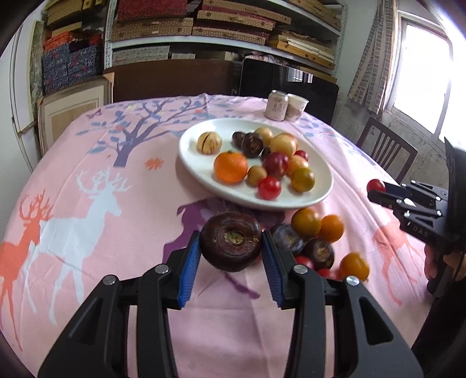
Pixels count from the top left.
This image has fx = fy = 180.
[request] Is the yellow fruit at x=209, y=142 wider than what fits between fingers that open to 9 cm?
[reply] No.
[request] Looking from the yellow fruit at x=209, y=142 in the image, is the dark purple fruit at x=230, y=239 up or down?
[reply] Down.
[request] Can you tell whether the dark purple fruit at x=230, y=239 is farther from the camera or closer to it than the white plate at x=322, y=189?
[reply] Closer.
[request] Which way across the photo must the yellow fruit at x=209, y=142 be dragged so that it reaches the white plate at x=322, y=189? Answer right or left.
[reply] Right.
